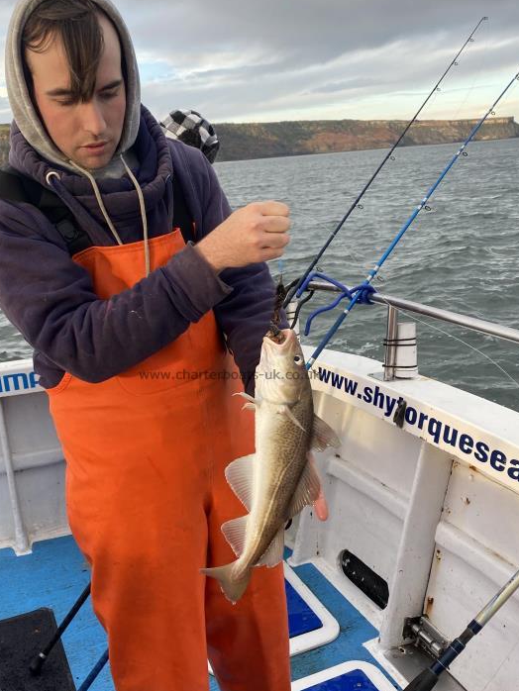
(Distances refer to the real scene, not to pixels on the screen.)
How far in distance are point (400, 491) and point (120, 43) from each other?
2.60 metres

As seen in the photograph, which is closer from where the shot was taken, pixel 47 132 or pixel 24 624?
pixel 47 132

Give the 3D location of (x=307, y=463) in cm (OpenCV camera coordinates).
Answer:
(15, 37, 196)

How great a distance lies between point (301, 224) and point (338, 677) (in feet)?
39.9

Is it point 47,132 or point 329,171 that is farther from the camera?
point 329,171

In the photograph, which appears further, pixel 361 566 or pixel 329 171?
pixel 329 171

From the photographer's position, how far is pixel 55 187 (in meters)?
1.91

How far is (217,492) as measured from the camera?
2.14 m

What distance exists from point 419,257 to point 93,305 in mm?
9473

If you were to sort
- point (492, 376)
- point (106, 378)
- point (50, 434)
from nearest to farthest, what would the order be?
point (106, 378) < point (50, 434) < point (492, 376)

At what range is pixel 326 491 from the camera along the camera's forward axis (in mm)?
4033

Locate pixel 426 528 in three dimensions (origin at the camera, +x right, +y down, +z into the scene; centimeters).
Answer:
(85, 93, 322)

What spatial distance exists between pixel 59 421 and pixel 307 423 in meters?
0.82

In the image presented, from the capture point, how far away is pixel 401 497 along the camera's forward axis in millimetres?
3468

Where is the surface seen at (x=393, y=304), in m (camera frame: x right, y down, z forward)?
(0.66, -0.20, 3.19)

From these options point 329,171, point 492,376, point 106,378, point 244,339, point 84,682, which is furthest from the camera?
point 329,171

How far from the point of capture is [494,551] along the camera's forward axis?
2.95 metres

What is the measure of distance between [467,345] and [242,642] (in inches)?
241

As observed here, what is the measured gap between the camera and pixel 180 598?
6.78ft

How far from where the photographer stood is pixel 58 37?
5.74 feet

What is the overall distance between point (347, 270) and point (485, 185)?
675 cm

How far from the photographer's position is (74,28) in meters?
1.76

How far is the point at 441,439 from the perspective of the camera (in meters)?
2.96
